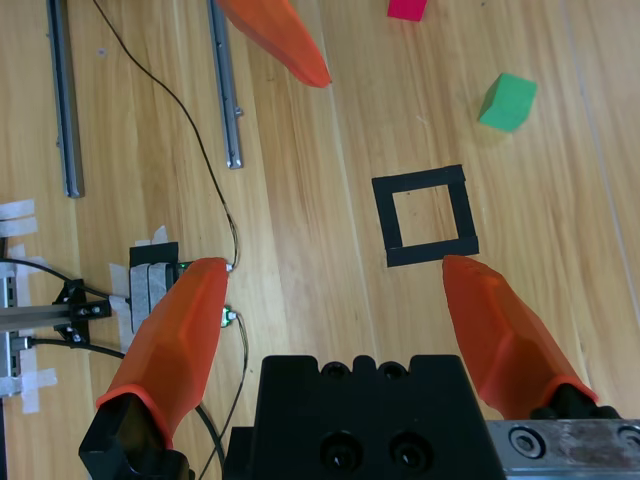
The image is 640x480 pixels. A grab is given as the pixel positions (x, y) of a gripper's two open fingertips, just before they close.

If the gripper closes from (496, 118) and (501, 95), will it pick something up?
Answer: No

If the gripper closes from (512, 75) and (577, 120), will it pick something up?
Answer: No

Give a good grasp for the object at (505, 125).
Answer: [[468, 100], [535, 120]]

